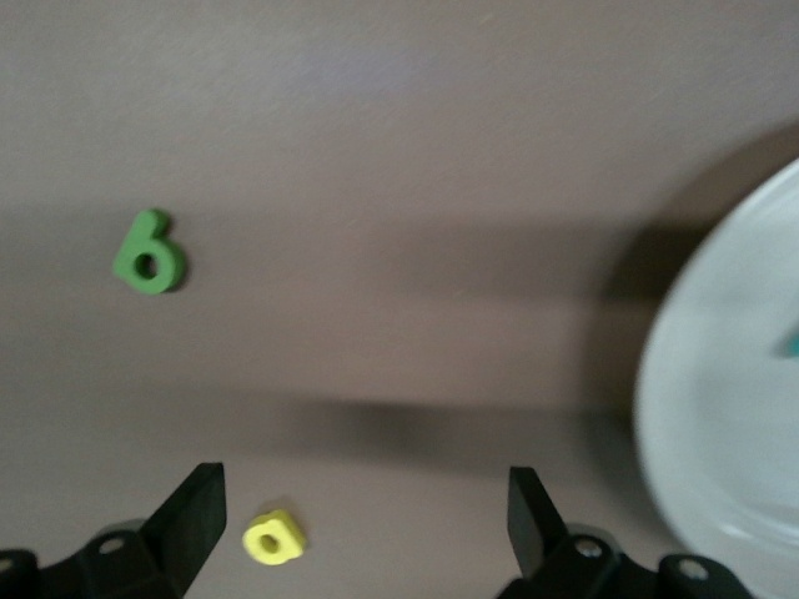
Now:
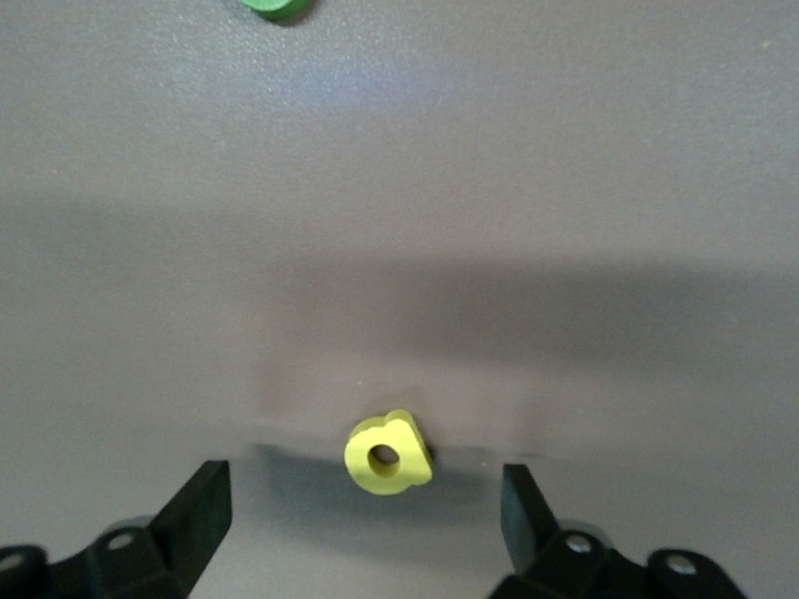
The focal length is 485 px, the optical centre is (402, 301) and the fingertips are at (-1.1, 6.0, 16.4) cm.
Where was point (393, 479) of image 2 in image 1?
[276, 555]
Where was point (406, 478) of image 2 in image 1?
[285, 555]
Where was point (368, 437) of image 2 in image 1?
[258, 529]
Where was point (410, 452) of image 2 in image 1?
[286, 539]
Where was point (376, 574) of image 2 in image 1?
out of view
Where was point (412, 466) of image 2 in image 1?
[289, 547]
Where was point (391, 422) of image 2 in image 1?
[272, 520]
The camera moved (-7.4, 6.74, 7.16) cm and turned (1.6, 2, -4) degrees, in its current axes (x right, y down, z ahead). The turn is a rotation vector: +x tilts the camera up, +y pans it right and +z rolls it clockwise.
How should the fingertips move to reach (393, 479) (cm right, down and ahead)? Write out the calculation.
In image 1: (276, 555)
Lens distortion: small
Corrected for the turn = (276, 555) rotated by (-1.6, -2, 4) degrees = (237, 565)
Disparity in x = 237 - 393 = -156 px
Pixels from centre = 237 - 402 = -165 px
Depth = (focal length * move right - pixels from centre * move ahead) / disparity = (485 * (-7.4) - (-165) * 7.16) / (-156) = (-3589 - (-1181.4)) / (-156) = -2407.6 / (-156) = 15.4 cm
Right of the camera = (x - centre x) * depth / focal length = (393 - 402) * 15.4 / 485 = -0.3 cm
Down from the camera = (y - centre y) * depth / focal length = (479 - 301) * 15.4 / 485 = 5.7 cm
Offset = (right, down, depth) - fingertips = (-0.3, 5.7, 15.4) - (-1.1, 6.0, 16.4) = (0.8, -0.3, -1.0) cm
Between the fingers? yes
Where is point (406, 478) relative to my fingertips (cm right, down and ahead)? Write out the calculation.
In image 1: (285, 555)
Lens distortion: small
Corrected for the turn = (285, 555) rotated by (-1.6, -2, 4) degrees = (247, 565)
Disparity in x = 247 - 406 = -159 px
Pixels from centre = 247 - 402 = -155 px
Depth = (focal length * move right - pixels from centre * move ahead) / disparity = (485 * (-7.4) - (-155) * 7.16) / (-159) = (-3589 - (-1109.8)) / (-159) = -2479.2 / (-159) = 15.6 cm
Right of the camera = (x - centre x) * depth / focal length = (406 - 402) * 15.6 / 485 = 0.1 cm
Down from the camera = (y - centre y) * depth / focal length = (478 - 301) * 15.6 / 485 = 5.7 cm
Offset = (right, down, depth) - fingertips = (0.1, 5.7, 15.6) - (-1.1, 6.0, 16.4) = (1.2, -0.3, -0.8) cm
Between the fingers? yes
